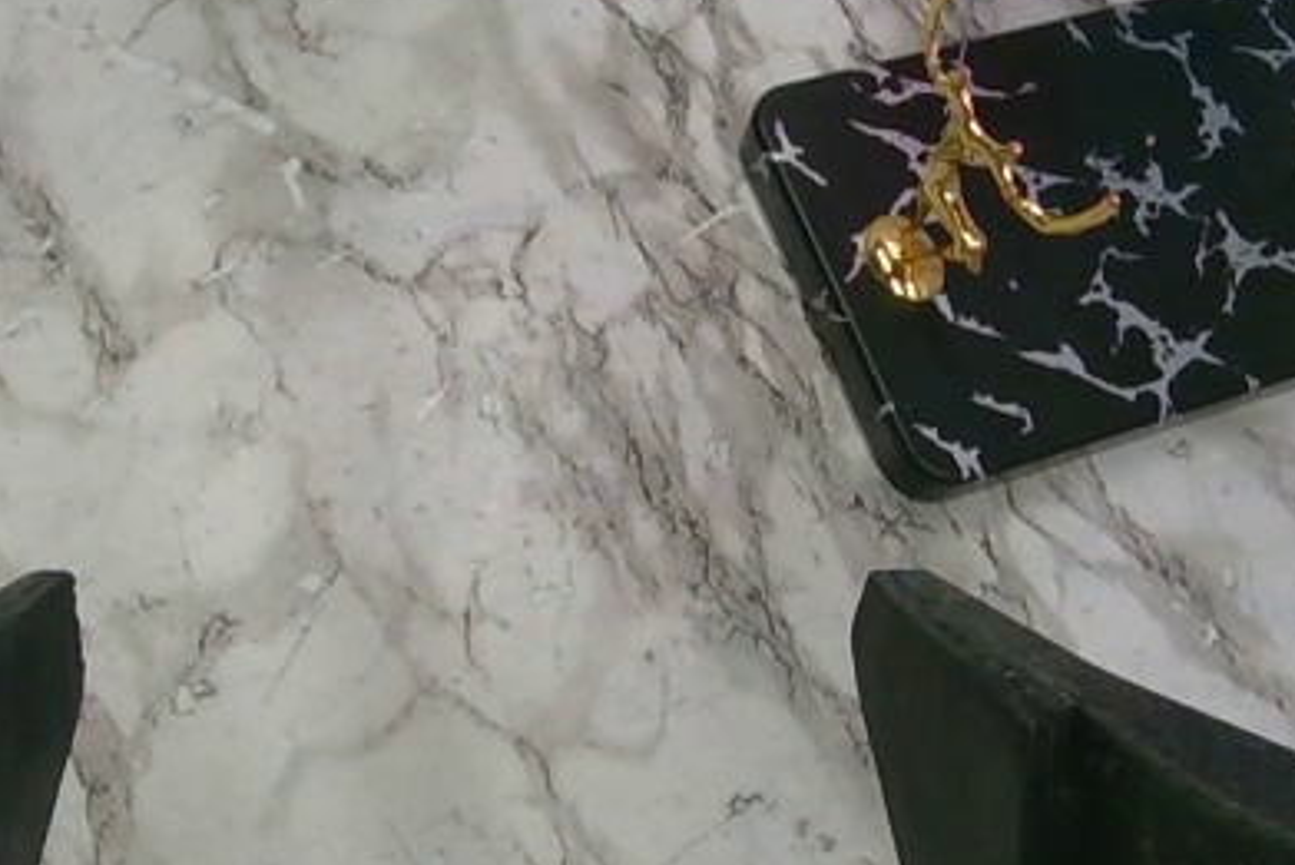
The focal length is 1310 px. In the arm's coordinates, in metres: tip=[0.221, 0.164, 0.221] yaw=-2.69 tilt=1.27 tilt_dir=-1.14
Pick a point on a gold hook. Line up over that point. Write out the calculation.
Gold hook: at (902, 253)
Spot straight below the gripper: (425, 809)
Gap right in the picture ~ 0.139 m
Gap up in the picture ~ 0.158 m
Picture right, in the arm's axes = (cos(yaw), sin(yaw)) = (cos(-2.69), sin(-2.69)) = (-0.900, -0.436)
Picture up, in the arm's axes = (-sin(yaw), cos(yaw)) = (0.436, -0.900)
Move = gap right * picture right + gap up * picture up = 0.139 * (-0.900, -0.436) + 0.158 * (0.436, -0.900) = (-0.056, -0.203) m
Target = tip + move = (0.221, 0.164) + (-0.056, -0.203) = (0.165, -0.039) m
Distance to move = sqrt((-0.056)**2 + (-0.203)**2) = 0.211 m
Lined up to begin with (within 0.02 m)? 0.211 >= 0.02, so no
